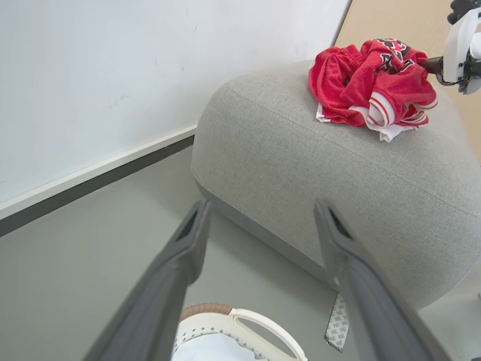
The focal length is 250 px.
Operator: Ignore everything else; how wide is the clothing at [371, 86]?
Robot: 16.8 centimetres
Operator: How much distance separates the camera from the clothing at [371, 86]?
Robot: 40.3 centimetres
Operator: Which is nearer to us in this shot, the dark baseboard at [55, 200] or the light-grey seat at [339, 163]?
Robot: the light-grey seat
